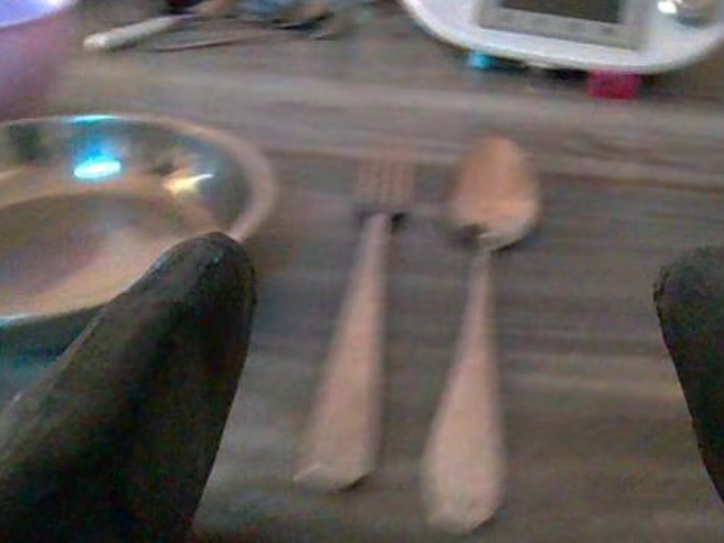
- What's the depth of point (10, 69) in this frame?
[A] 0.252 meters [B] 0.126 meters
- [A]
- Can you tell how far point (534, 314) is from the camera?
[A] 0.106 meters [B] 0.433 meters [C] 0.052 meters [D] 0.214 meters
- [D]
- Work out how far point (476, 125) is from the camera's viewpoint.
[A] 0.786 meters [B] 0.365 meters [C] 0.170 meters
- [B]
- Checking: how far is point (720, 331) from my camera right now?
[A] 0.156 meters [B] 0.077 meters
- [B]
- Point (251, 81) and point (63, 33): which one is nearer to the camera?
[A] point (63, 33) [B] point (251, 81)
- [A]
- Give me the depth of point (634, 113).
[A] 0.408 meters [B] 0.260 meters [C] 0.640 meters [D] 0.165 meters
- [A]
